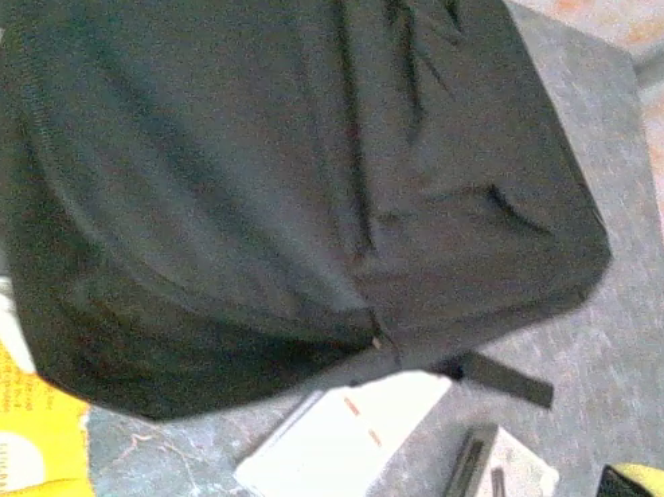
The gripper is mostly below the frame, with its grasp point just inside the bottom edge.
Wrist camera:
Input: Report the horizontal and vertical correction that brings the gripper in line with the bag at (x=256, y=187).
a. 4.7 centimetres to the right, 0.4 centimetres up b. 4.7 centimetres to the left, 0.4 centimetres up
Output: b. 4.7 centimetres to the left, 0.4 centimetres up
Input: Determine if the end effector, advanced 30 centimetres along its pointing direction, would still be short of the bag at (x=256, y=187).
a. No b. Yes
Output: a. No
